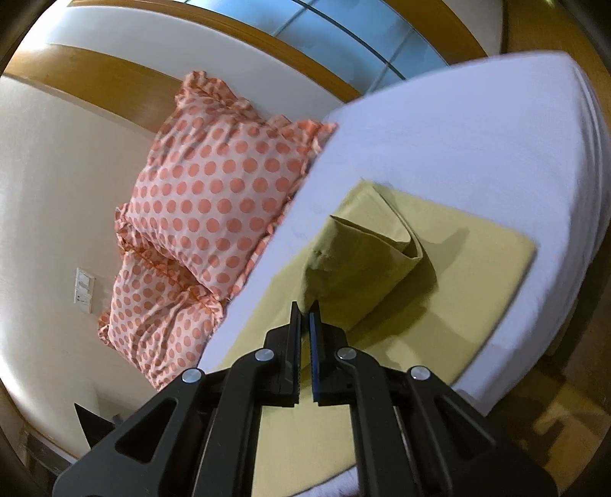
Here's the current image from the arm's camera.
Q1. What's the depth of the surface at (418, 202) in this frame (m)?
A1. Around 0.151 metres.

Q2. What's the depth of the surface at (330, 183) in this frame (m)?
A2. Around 0.315 metres.

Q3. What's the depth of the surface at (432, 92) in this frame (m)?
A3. Around 0.184 metres.

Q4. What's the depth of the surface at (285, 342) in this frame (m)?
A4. Around 0.090 metres.

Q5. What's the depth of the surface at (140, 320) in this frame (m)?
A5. Around 0.560 metres.

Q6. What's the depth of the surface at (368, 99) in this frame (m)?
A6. Around 0.342 metres.

